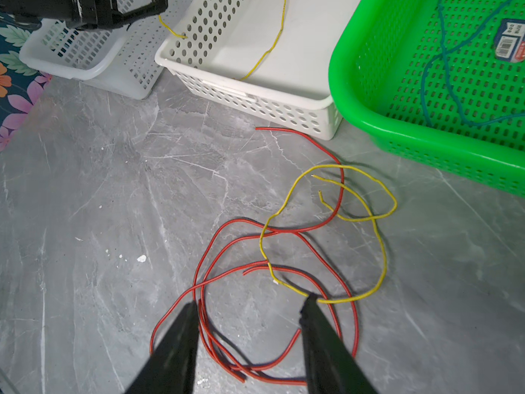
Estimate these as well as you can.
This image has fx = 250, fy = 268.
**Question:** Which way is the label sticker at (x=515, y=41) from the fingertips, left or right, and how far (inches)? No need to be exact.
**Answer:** right: 11 inches

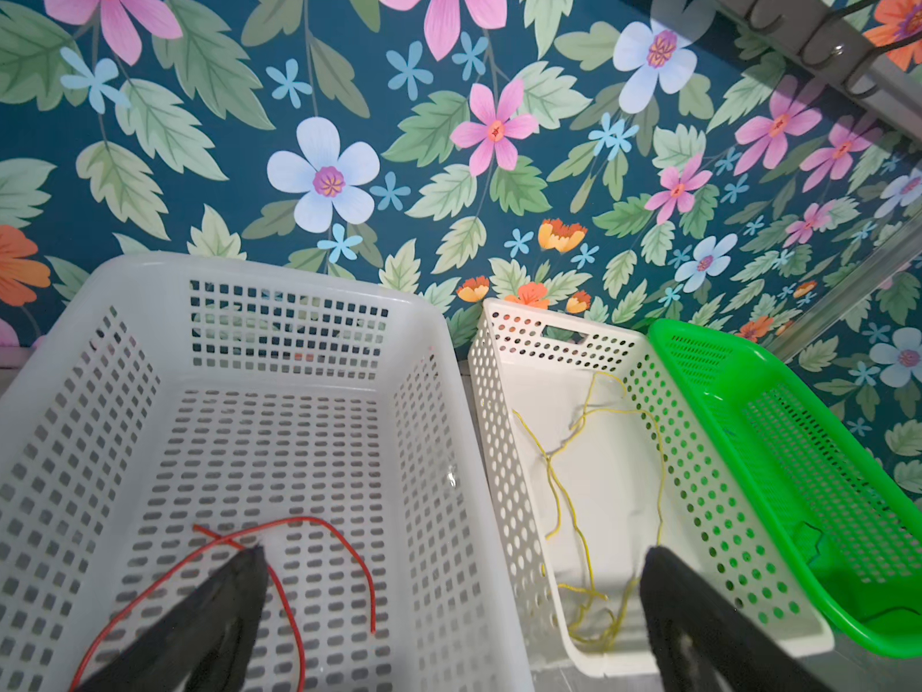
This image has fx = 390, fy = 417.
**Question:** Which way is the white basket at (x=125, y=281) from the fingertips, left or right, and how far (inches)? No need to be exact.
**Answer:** left: 10 inches

